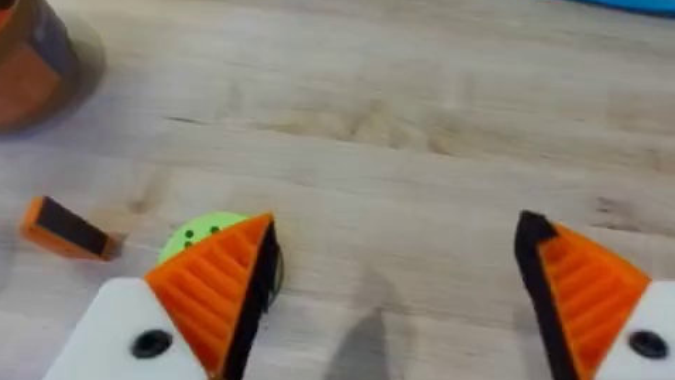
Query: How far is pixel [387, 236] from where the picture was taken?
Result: Approx. 405mm
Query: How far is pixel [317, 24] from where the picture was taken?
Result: Approx. 498mm
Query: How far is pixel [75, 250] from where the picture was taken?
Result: Approx. 398mm
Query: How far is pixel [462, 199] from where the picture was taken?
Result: Approx. 411mm
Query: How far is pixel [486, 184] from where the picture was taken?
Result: Approx. 415mm
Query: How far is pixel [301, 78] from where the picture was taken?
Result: Approx. 474mm
